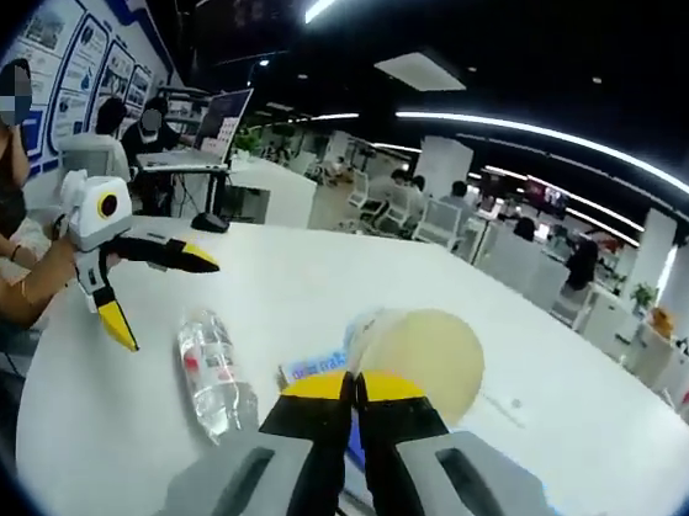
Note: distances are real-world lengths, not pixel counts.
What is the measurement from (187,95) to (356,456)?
18.923 ft

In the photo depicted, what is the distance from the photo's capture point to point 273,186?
2.054 meters

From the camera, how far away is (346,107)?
499.0 centimetres

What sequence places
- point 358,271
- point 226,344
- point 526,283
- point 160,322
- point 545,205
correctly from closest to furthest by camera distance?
point 226,344 < point 160,322 < point 358,271 < point 526,283 < point 545,205

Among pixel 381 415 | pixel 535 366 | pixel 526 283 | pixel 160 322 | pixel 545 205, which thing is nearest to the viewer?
pixel 381 415

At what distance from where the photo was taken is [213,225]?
22.66 inches

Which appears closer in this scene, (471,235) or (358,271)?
(358,271)

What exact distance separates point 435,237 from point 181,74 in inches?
219.28

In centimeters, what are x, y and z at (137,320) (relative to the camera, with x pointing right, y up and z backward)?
(-26.5, -8.1, -25.0)

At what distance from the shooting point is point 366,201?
170.33 inches

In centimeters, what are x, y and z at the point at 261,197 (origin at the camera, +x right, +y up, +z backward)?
(-70.7, 51.5, -212.3)

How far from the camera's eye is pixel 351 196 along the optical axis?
4.388m

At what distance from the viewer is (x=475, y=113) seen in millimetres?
3577

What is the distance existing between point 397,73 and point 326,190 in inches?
92.19

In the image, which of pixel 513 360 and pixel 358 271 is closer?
pixel 513 360

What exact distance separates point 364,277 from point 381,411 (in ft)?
1.657

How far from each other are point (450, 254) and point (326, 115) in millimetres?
5518

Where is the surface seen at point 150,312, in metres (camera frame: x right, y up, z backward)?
(-0.259, -0.073, -0.275)

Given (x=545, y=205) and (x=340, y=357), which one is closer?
(x=340, y=357)

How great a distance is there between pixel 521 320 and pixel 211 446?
0.727m

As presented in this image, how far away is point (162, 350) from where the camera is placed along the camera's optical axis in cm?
23.0

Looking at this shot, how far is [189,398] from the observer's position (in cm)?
19.3

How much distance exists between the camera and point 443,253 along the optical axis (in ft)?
3.401
